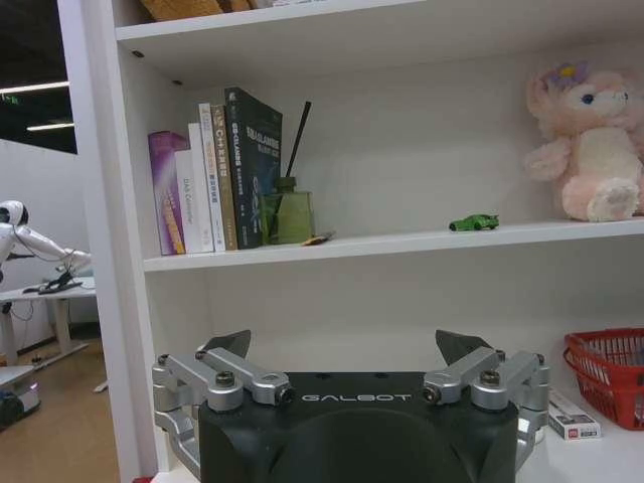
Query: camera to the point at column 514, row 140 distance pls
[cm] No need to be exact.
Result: 77 centimetres
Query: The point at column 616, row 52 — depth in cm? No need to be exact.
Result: 74 centimetres
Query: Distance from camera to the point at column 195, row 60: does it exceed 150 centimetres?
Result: no
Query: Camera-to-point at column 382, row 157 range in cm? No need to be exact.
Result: 80 centimetres
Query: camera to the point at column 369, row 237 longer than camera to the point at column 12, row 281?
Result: no
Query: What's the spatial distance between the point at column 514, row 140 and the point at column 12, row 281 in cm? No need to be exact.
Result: 434 centimetres
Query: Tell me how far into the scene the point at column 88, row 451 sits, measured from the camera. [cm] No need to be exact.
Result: 211 centimetres
